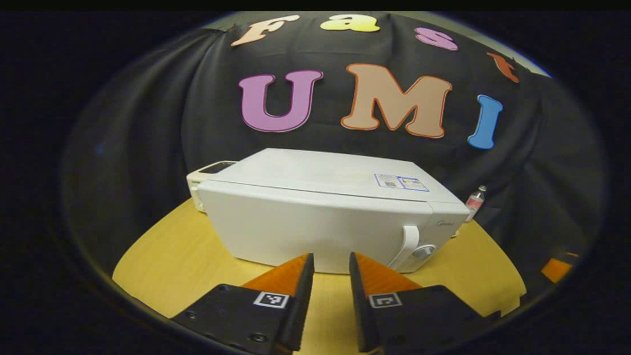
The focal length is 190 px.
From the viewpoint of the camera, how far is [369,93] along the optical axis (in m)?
0.49

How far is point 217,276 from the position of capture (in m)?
0.30

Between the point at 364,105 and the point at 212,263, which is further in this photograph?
the point at 364,105

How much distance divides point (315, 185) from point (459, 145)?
1.924ft

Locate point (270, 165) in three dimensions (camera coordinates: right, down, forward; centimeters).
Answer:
(-8.9, -2.8, 34.5)

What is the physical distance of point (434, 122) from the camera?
1.604 ft

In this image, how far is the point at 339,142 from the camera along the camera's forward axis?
58.7 centimetres

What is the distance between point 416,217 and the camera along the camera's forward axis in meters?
0.21

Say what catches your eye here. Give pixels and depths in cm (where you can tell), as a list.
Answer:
- wooden table [163,259]
- handle [406,246]: 20.4 cm
- white microwave [322,219]: 23.2 cm

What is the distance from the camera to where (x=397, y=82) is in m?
0.46

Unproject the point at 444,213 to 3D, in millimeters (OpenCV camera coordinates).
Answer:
(177, 54, 200)

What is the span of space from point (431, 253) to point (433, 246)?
0.92 inches

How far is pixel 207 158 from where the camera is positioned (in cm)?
68.6

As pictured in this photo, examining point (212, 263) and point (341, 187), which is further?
point (212, 263)

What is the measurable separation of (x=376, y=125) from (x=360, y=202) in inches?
16.19

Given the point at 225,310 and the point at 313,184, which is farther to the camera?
the point at 313,184

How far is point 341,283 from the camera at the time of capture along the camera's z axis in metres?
0.30

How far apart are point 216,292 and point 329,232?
19.4 cm
